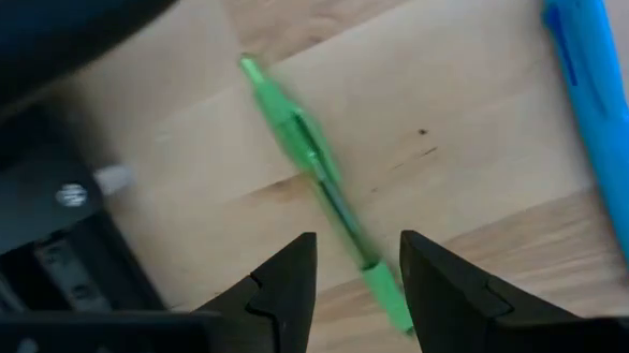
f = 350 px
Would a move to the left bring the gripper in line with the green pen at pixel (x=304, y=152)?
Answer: Yes.
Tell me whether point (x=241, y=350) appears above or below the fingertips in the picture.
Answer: Below.
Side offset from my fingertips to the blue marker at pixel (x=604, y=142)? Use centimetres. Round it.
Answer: 8 to the right
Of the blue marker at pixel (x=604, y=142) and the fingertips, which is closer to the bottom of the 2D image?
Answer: The fingertips.
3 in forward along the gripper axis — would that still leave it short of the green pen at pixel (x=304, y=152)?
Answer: No.
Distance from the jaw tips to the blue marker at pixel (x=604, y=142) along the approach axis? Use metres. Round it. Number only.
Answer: 0.02
